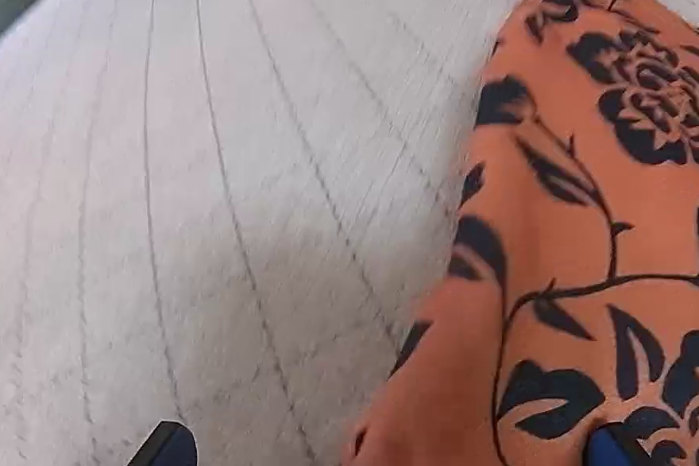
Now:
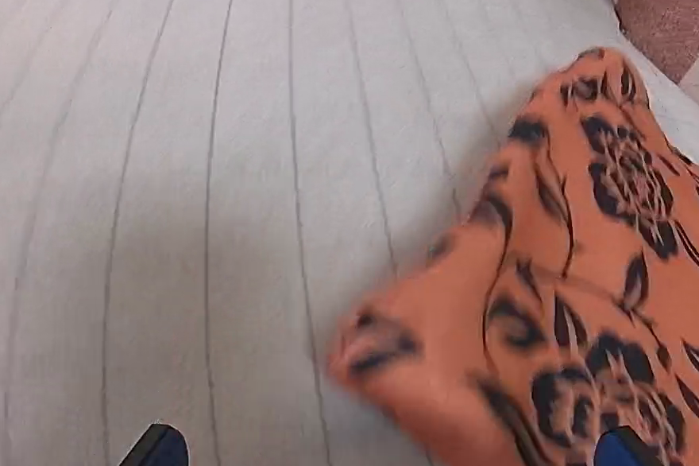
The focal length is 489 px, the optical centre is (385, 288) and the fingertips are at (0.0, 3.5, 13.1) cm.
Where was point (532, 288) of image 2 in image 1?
[568, 324]
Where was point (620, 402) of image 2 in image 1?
out of view
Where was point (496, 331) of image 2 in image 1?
[519, 418]
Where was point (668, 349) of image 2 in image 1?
out of view
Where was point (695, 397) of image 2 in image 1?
out of view
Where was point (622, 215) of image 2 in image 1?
[665, 151]
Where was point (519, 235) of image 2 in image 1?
[524, 260]
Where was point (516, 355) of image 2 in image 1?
[558, 438]
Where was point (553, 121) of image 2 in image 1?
[528, 70]
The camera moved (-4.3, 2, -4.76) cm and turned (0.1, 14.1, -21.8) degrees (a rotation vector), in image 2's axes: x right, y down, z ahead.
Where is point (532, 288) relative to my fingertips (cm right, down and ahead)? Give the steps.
Match in image 1: (568, 324)
Lens distortion: small
Corrected for the turn = (568, 324) rotated by (-0.1, -14.1, 21.8) degrees = (418, 363)
Parallax in x = 418 - 532 = -114 px
Pixels from centre = 418 - 385 = 33 px
Depth = (focal length * move right - pixels from centre * move ahead) / parallax = (489 * (-4.3) - 33 * (-4.76)) / (-114) = (-2102.7 - (-157.08)) / (-114) = -1945.62 / (-114) = 17.1 cm
Right of the camera ~ 5.3 cm
Down from the camera ~ 0.0 cm
Offset = (right, down, depth) - fingertips = (5.3, 0.0, 17.1) - (0.0, 3.5, 13.1) = (5.3, -3.5, 4.0) cm
Is that point where the fingertips would close? no
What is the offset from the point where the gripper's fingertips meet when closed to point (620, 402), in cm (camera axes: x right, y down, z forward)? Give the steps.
Match in image 1: out of view, so can't triangulate
Estimated depth ~ 16.6 cm
Right of the camera ~ 8.9 cm
Down from the camera ~ 4.3 cm
Offset = (right, down, depth) - fingertips = (8.9, 4.3, 16.6) - (0.0, 3.5, 13.1) = (8.9, 0.8, 3.5) cm
Is that point where the fingertips would close? no
